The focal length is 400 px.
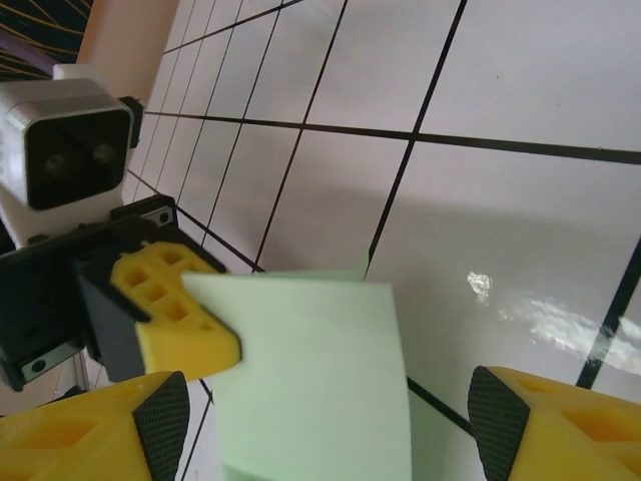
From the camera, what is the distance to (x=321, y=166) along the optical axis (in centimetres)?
23.8

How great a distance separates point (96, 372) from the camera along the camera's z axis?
21.78 inches

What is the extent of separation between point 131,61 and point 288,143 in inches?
21.52

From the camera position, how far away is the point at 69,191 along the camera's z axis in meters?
0.16

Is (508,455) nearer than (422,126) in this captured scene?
Yes

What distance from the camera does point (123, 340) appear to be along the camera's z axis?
158 mm

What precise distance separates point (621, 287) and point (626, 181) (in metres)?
0.03

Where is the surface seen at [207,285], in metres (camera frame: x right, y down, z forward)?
(-0.045, 0.016, 0.157)

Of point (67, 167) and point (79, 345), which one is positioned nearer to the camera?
point (67, 167)

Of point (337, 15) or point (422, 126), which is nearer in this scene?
point (422, 126)

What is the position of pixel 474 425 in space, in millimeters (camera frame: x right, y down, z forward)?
(36, 42, 91)

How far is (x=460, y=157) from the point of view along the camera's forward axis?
0.535 feet

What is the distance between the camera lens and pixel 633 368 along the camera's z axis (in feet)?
0.35

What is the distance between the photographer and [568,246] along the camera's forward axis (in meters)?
0.12

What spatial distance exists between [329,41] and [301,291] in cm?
19.7

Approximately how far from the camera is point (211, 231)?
0.34 m

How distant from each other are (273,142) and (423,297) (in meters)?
0.18

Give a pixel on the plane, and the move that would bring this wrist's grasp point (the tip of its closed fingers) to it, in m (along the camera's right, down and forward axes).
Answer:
(310,372), offset (-0.005, 0.012, 0.051)
